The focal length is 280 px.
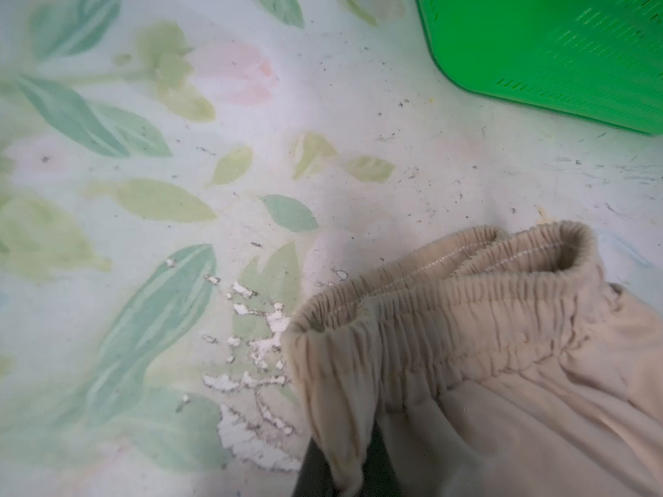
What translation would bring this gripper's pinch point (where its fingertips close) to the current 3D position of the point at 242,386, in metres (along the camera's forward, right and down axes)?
(0.010, -0.035, -0.006)

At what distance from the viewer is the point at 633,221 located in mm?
226

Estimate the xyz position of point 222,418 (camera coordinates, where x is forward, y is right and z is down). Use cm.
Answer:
(9.8, -3.8, 5.6)

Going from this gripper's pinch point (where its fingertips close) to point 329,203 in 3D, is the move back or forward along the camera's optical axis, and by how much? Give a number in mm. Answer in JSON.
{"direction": "forward", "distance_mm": 45}

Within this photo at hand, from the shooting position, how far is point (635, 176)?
25.0 centimetres

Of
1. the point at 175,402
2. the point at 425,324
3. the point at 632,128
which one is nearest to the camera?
the point at 175,402

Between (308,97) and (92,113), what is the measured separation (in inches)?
3.72

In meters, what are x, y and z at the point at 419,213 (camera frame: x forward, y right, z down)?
(0.154, 0.049, -0.018)

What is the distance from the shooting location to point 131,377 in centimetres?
9.4

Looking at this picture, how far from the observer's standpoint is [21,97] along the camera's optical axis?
0.363 feet

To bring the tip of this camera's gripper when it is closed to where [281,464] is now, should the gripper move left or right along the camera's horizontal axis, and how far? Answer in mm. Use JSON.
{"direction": "left", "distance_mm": 20}

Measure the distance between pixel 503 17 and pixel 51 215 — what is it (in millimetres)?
229

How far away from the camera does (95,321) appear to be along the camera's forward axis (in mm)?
96

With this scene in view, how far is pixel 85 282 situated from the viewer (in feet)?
0.32

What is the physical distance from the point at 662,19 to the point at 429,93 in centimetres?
12.1

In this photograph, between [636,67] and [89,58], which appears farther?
[636,67]

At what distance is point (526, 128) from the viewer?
21.4 cm

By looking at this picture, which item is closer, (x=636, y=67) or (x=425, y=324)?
(x=425, y=324)

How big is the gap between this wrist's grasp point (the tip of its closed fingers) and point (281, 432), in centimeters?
2.4

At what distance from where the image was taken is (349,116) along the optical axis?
0.524ft

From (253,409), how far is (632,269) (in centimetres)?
28.2

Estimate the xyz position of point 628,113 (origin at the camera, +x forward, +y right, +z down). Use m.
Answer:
(0.234, 0.254, -0.109)

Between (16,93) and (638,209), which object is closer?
(16,93)

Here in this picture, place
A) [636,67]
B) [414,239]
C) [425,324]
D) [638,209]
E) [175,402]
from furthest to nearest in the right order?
[638,209] > [636,67] > [414,239] > [425,324] > [175,402]

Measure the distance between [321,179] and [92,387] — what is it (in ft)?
0.37

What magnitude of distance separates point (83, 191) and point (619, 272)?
31.9 centimetres

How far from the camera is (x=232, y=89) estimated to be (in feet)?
0.46
